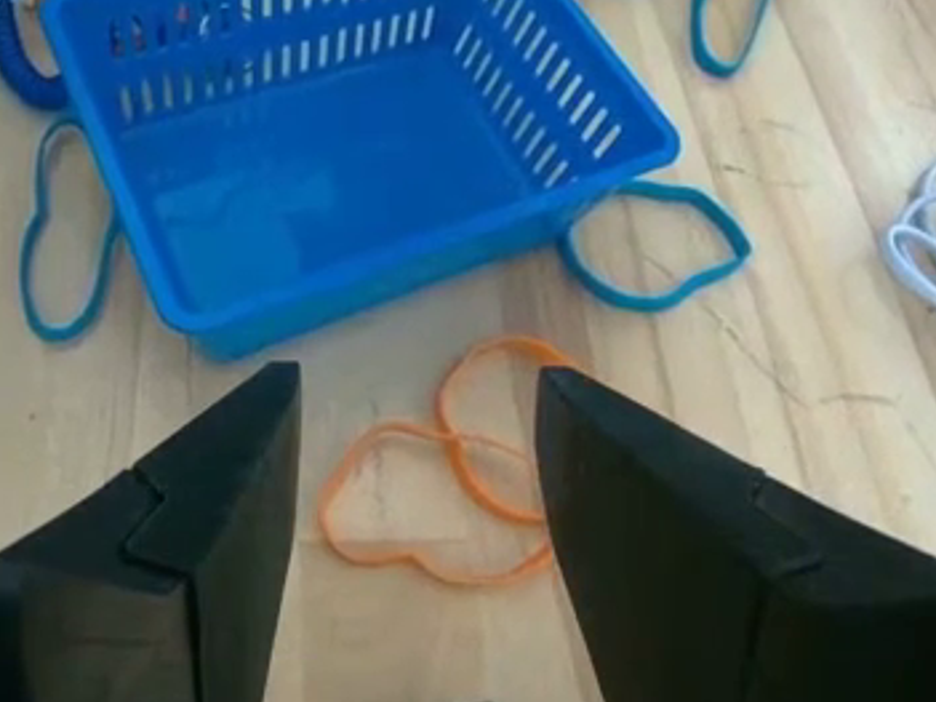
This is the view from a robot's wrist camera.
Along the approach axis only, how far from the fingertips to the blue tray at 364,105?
Roughly 20.9 centimeters
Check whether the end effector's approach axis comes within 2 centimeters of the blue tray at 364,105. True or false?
True
